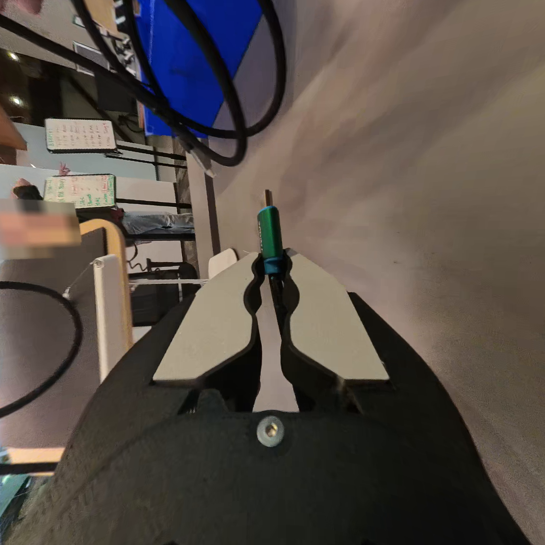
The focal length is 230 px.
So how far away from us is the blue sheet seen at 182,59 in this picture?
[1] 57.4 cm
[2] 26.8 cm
2

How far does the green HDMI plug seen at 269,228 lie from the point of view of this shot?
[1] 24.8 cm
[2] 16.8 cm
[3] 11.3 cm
3

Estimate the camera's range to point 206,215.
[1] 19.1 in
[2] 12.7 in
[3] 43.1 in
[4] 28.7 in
1

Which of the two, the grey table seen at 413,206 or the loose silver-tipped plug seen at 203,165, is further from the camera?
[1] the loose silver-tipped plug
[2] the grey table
1

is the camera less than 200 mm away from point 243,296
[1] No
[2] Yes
2

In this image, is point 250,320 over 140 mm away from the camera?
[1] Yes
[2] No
2

